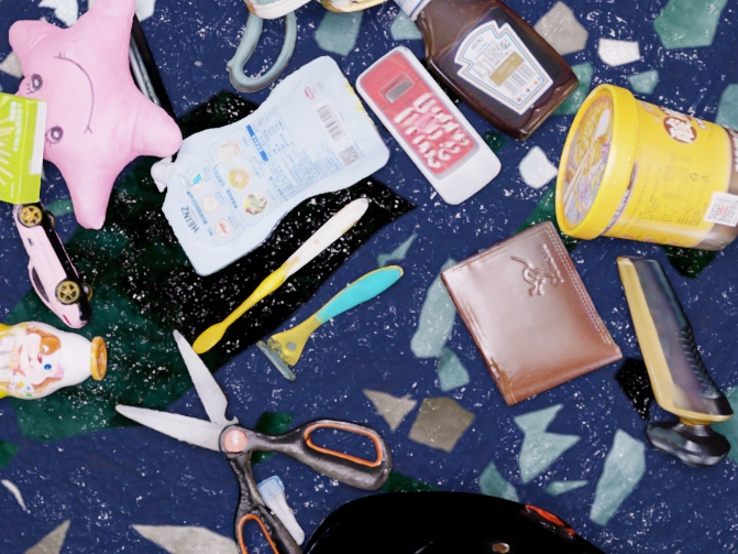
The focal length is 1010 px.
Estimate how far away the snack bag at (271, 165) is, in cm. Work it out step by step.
Opposite edges: (168, 224), (363, 104)
Actual span parallel to the image plane ≈ 19.0 cm
Span in pixels = √((363 − 168)² + (224 − 104)²) = 229 px
Distance = focal length × actual span / span in pixels = 1010 × 19.0 / 229 = 83.8 cm
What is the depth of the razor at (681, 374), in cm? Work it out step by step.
Opposite edges: (655, 260), (690, 465)
Actual span parallel to the image plane ≈ 16.1 cm
Span in pixels = √((690 − 655)² + (465 − 260)²) = 208 px
Distance = focal length × actual span / span in pixels = 1010 × 16.1 / 208 = 78.2 cm
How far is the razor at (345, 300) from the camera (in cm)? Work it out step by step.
Opposite edges: (278, 370), (399, 266)
Actual span parallel to the image plane ≈ 13.1 cm
Span in pixels = √((399 − 278)² + (370 − 266)²) = 160 px
Distance = focal length × actual span / span in pixels = 1010 × 13.1 / 160 = 82.7 cm
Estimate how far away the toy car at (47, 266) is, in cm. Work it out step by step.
Opposite edges: (17, 205), (81, 328)
Actual span parallel to the image plane ≈ 11.6 cm
Span in pixels = √((81 − 17)² + (328 − 205)²) = 139 px
Distance = focal length × actual span / span in pixels = 1010 × 11.6 / 139 = 84.3 cm
